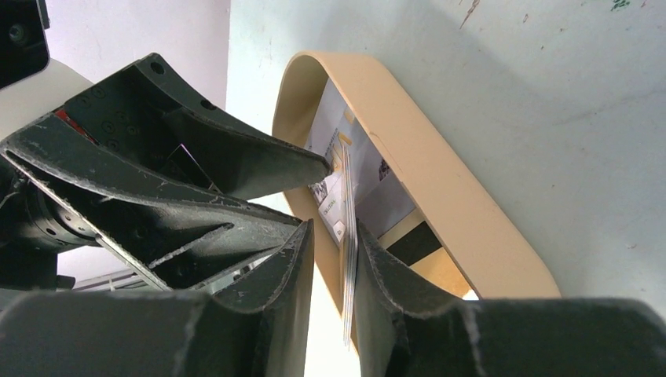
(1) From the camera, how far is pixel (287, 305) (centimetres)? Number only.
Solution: 6.8
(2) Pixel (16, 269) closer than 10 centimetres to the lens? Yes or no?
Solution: no
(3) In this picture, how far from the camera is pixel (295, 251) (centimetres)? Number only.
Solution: 10.3
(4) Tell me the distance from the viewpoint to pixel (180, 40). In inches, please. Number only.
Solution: 17.4
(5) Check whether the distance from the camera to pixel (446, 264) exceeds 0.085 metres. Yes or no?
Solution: yes
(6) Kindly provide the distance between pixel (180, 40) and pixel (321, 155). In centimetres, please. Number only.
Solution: 36.1
